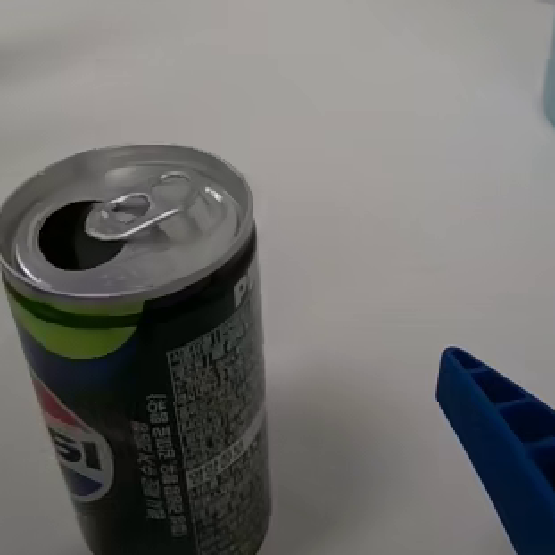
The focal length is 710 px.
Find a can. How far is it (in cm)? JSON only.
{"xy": [138, 313], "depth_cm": 12.2}
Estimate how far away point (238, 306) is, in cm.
13.4
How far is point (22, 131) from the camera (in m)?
0.405
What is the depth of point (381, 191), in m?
0.317
